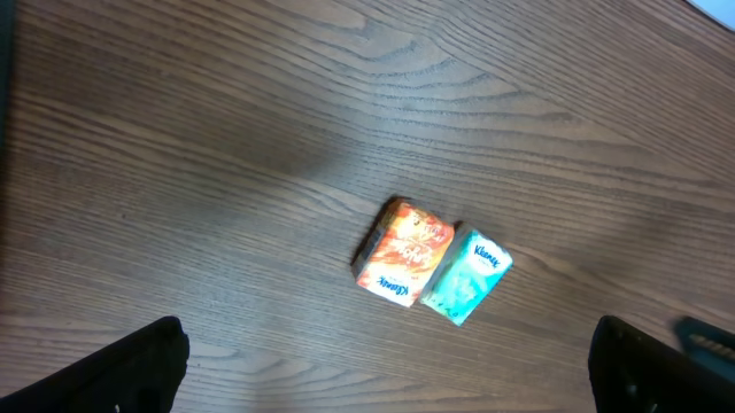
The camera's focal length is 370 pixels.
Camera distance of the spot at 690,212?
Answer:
14.2 inches
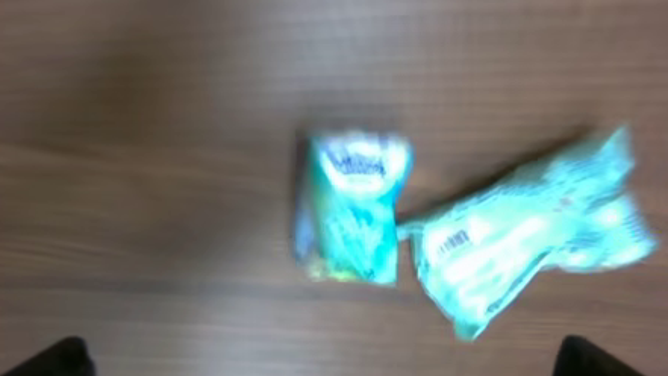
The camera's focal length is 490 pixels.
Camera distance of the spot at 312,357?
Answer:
11.8 inches
